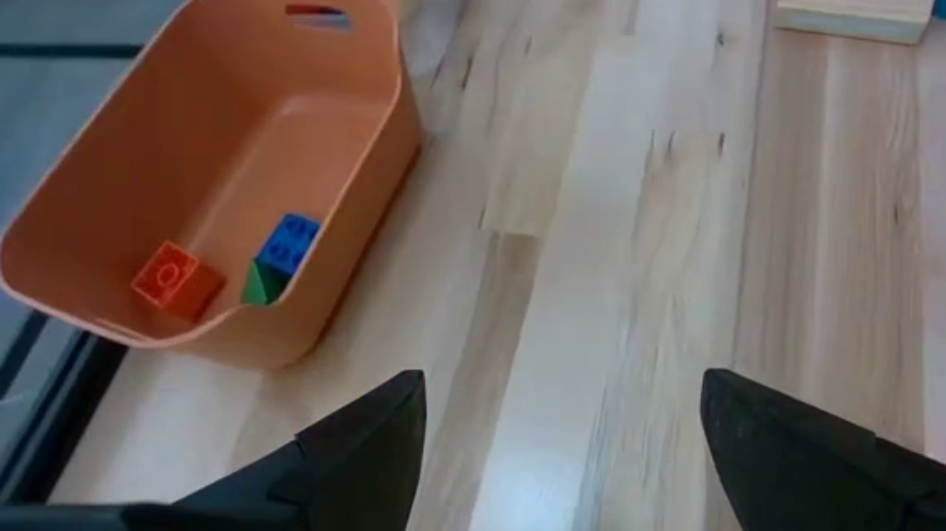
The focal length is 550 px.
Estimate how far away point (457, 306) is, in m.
0.283
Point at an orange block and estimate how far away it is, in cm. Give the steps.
Position in the image: (178, 283)
Edges: (148, 261), (208, 305)
Size in the image = √((208 - 148)² + (305 - 261)²) = 74 px
Real size ≈ 4.0 cm
Depth = focal length · real size / size in the image = 550 · 4.0 / 74 = 29.7 cm
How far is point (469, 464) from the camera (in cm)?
24.9
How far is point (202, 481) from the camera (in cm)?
27.1
